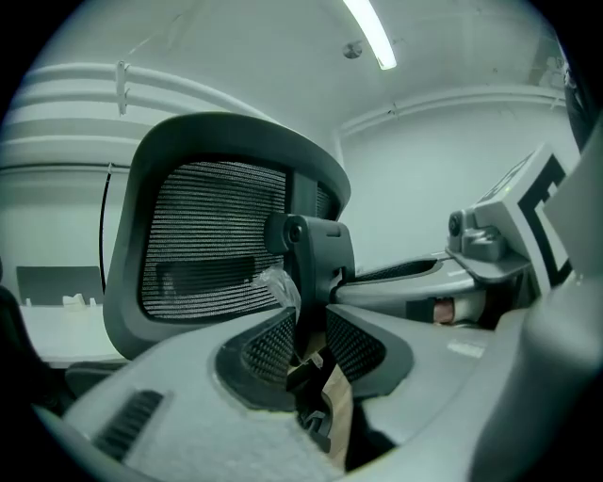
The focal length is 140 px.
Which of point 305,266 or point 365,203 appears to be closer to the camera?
point 305,266

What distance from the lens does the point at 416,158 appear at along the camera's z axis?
1.422m

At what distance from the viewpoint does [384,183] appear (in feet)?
5.700

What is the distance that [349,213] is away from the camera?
2102 millimetres

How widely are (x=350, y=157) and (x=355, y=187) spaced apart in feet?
1.772

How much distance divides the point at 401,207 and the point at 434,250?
68.3cm

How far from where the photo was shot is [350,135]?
2018 millimetres

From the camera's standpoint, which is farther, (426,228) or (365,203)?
(365,203)

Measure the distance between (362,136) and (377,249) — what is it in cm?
181.0

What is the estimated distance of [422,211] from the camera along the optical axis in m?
1.441

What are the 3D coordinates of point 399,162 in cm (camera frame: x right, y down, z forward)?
(130.2, -106.2, 158.4)

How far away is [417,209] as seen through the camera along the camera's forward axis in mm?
1478

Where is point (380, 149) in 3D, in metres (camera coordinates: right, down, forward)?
(1.129, -1.342, 1.737)

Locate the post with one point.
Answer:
(317, 254)

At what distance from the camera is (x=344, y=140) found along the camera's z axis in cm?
210.9

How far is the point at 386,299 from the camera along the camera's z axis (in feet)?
0.269

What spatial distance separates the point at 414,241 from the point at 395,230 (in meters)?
0.281

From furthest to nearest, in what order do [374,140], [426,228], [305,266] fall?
[374,140] > [426,228] > [305,266]
